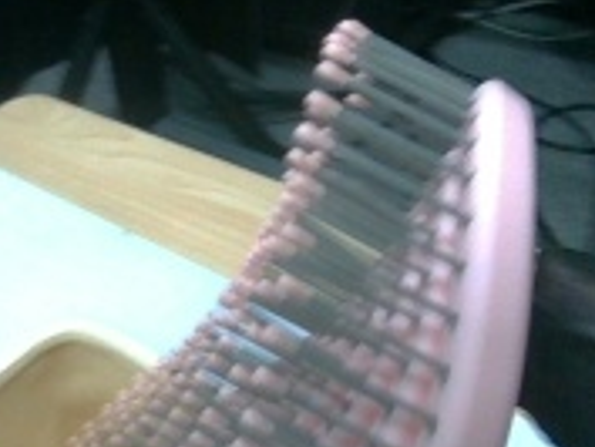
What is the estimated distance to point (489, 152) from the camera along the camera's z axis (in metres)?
0.072

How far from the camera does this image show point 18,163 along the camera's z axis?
464mm

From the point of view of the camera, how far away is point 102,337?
0.612 feet

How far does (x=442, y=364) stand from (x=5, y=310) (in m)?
0.317

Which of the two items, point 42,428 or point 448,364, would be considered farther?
point 42,428

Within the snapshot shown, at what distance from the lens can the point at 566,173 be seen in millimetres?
1404

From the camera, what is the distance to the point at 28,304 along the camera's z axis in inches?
13.46

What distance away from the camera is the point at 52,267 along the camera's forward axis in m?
0.362

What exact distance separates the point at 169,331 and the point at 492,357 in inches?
11.03

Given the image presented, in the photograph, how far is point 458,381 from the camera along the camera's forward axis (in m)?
0.063

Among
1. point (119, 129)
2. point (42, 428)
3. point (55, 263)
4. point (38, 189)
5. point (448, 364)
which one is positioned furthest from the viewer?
point (119, 129)

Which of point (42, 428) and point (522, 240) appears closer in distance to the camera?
point (522, 240)

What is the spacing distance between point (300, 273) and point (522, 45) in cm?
177.4

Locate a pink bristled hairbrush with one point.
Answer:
[334,351]

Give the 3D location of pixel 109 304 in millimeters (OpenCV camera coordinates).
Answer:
(-91, 39, 342)

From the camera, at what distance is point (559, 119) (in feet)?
5.003

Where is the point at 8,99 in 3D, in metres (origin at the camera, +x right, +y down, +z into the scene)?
(-0.593, -0.257, 1.431)
